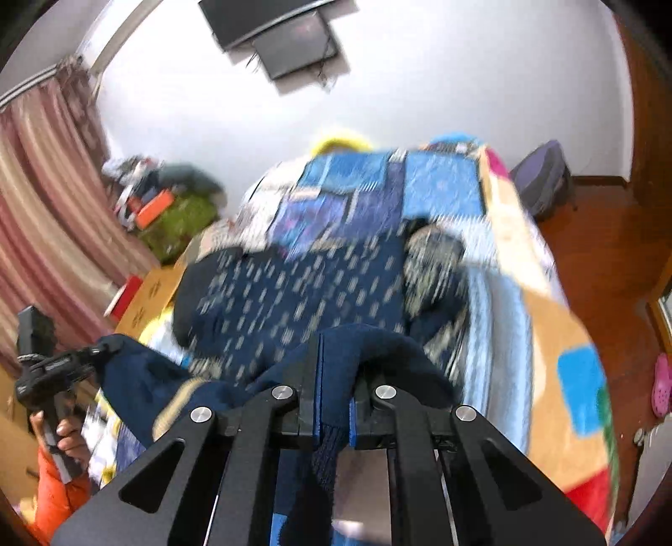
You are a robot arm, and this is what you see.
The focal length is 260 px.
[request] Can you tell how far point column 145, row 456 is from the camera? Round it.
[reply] Relative to the camera, point column 145, row 456 sits at a depth of 4 centimetres.
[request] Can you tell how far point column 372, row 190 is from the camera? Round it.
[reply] Relative to the camera, point column 372, row 190 sits at a depth of 61 centimetres.
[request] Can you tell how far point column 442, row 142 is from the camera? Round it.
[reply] Relative to the camera, point column 442, row 142 sits at a depth of 61 centimetres.
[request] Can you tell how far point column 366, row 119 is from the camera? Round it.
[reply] Relative to the camera, point column 366, row 119 sits at a depth of 119 centimetres.
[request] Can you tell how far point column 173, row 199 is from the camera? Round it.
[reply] Relative to the camera, point column 173, row 199 sits at a depth of 139 centimetres.
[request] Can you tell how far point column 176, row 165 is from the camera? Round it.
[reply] Relative to the camera, point column 176, row 165 sits at a depth of 137 centimetres.
